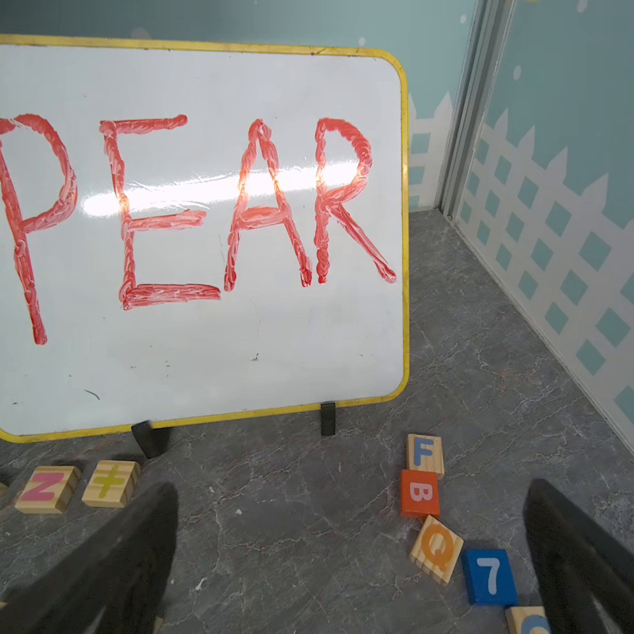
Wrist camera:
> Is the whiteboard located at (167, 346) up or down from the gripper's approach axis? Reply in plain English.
To aim directly at the whiteboard located at (167, 346), the end effector must shift, in its own frame, down.
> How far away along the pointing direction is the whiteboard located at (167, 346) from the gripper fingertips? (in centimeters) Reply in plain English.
Ignoring sideways offset, the whiteboard located at (167, 346) is ahead of the fingertips along the gripper's axis by 19.4 centimeters.
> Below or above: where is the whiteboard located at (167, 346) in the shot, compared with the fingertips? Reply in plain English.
In the shot, the whiteboard located at (167, 346) is above the fingertips.
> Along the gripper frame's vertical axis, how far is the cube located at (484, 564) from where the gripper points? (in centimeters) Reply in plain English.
The TCP, moving up or down in the tool frame to center on the cube located at (484, 564), needs to go 18.2 centimeters down.
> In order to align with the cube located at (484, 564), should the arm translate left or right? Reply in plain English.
In this image, the cube located at (484, 564) sits on the gripper's right.
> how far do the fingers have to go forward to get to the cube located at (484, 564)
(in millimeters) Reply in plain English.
The forward distance from the fingertips along the gripper's axis to the cube located at (484, 564) is 90 millimeters.
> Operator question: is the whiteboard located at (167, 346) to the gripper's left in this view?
yes
